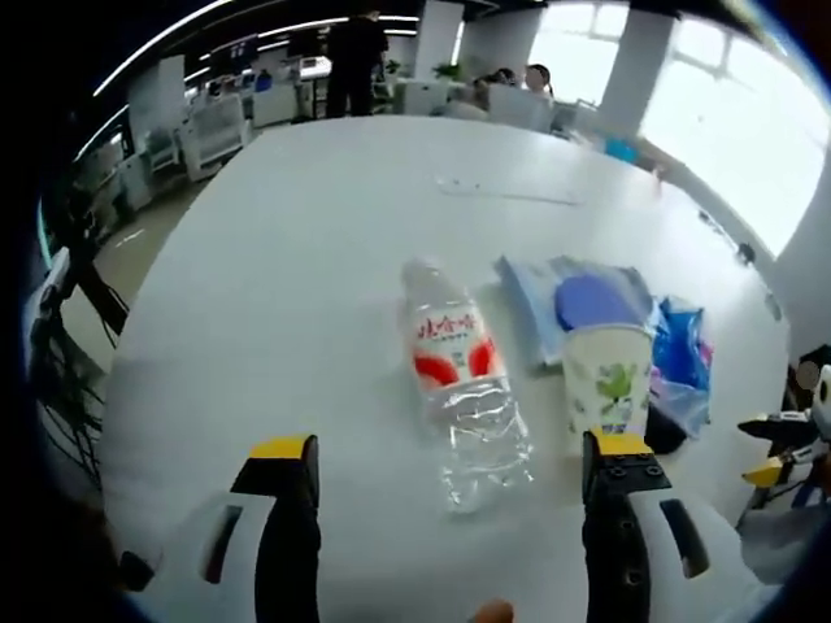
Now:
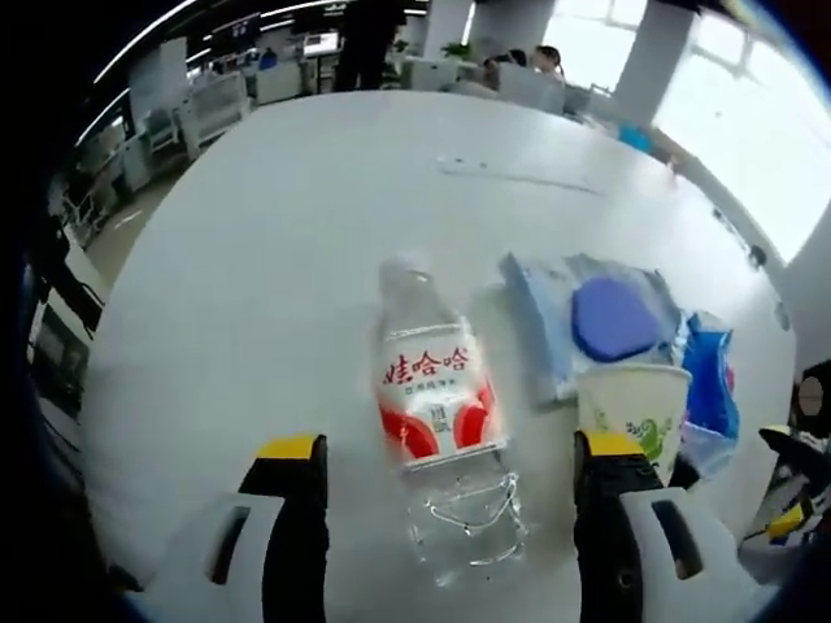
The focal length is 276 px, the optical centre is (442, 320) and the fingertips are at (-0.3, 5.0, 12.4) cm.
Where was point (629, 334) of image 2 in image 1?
[606, 318]
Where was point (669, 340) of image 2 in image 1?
[642, 321]
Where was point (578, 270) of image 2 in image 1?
[559, 269]
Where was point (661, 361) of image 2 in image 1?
[627, 324]
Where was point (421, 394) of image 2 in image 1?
[444, 344]
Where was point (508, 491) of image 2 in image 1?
[512, 433]
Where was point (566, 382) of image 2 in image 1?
[553, 354]
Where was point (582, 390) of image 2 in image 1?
[564, 355]
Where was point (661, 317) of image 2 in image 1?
[637, 305]
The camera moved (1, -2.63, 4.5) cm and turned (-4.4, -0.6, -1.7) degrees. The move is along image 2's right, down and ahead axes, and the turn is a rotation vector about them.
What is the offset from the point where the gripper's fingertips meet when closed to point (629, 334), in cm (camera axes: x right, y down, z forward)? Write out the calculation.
Match in image 1: (606, 318)
Lens distortion: large, but it has little effect on this depth
Corrected for the turn = (606, 318) rotated by (4.4, 0.6, 1.7) degrees = (611, 302)
Shift in y = 302 - 334 = -32 px
Pixels from centre = 302 - 320 = -18 px
Depth = (focal length * move down - pixels from centre * move ahead) / shift = (276 * (-2.63) - (-18) * 4.5) / (-32) = (-725.88 - (-81)) / (-32) = -644.88 / (-32) = 20.2 cm
Right of the camera: about 16.3 cm
Down from the camera: about 1.2 cm
From the fingertips = (right, down, depth) - fingertips = (16.3, 1.2, 20.2) - (-0.3, 5.0, 12.4) = (16.6, -3.8, 7.8) cm
Between the fingers? no
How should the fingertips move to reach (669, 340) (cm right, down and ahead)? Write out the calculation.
Match in image 1: (642, 321)
Lens distortion: too large to triangulate
Depth: about 20.5 cm
Right of the camera: about 22.5 cm
Down from the camera: about 2.0 cm
From the fingertips = (right, down, depth) - fingertips = (22.5, 2.0, 20.5) - (-0.3, 5.0, 12.4) = (22.8, -3.0, 8.1) cm
Between the fingers? no
